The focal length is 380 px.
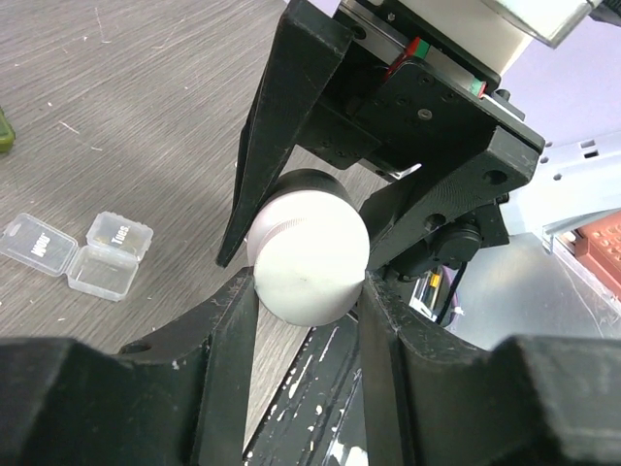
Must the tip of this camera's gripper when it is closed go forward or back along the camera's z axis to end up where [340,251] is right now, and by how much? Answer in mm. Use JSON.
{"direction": "back", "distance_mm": 18}

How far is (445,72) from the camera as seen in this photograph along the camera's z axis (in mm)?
125

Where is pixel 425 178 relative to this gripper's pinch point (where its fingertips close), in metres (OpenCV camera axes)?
(0.050, -0.041, 0.009)

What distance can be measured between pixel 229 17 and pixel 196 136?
0.20 m

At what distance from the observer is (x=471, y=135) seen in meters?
0.14

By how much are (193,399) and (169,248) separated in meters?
0.27

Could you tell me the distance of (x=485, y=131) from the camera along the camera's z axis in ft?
0.44

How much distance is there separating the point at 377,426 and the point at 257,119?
4.36 inches

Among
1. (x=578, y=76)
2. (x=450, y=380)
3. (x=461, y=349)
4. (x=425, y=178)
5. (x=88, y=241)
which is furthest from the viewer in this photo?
(x=578, y=76)

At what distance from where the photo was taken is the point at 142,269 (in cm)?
29.2

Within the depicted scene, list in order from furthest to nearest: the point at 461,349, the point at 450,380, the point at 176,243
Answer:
the point at 176,243 > the point at 461,349 > the point at 450,380

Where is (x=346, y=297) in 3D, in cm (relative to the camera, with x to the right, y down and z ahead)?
(1.3, 2.3, 13.7)

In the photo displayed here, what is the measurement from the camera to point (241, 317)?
0.11 metres

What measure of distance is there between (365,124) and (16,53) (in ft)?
1.05

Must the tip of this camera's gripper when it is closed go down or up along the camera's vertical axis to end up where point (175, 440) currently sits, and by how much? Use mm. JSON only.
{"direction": "down", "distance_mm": 17}

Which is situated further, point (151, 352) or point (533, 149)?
point (533, 149)

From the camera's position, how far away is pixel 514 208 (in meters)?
0.29

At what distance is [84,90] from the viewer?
32.8cm

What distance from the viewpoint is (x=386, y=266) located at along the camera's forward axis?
1.338ft

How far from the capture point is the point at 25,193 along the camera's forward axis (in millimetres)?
272

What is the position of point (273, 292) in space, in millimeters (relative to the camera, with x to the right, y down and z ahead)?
(-13, 21, 135)

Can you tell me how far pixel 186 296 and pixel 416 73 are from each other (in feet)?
0.80

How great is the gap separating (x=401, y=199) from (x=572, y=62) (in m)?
0.49

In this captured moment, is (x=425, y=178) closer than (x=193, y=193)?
Yes

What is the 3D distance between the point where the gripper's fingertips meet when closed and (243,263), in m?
0.20

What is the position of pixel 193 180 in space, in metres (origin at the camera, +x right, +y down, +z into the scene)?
(-0.107, -0.050, 0.347)
